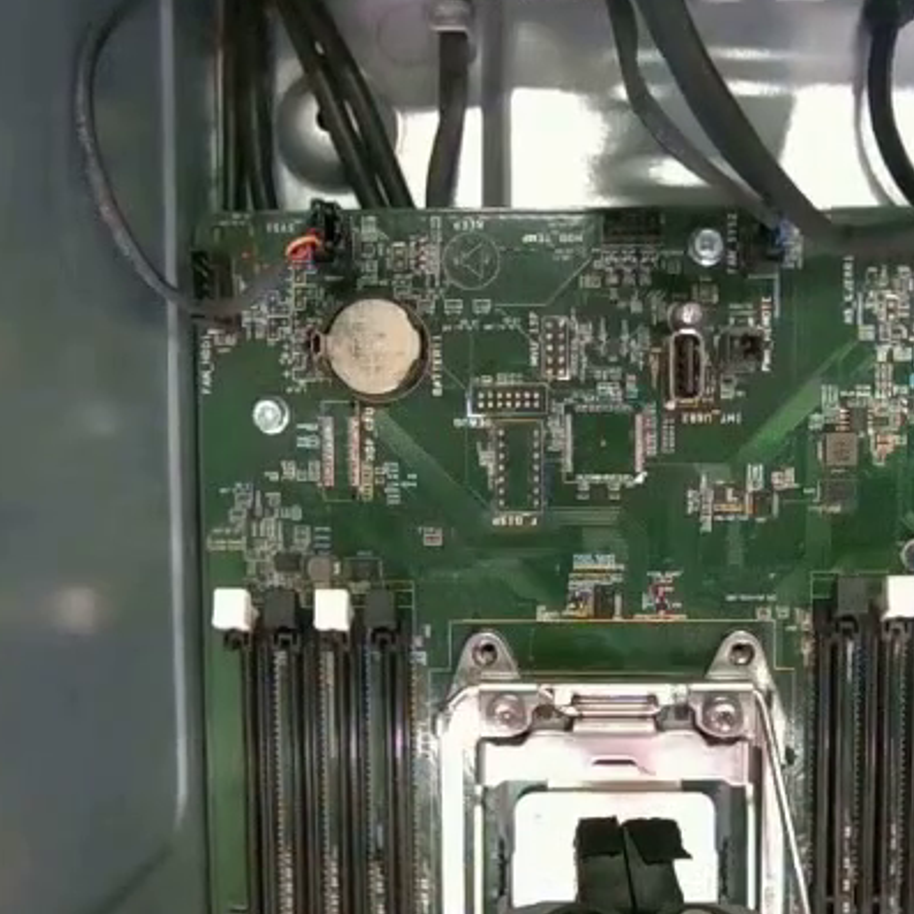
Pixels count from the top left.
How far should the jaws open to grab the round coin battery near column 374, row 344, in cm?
~2.2 cm
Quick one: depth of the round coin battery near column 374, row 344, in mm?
~192 mm
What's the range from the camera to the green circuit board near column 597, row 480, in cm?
~19.9 cm
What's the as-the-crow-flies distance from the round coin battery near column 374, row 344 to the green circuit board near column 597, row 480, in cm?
~5.5 cm
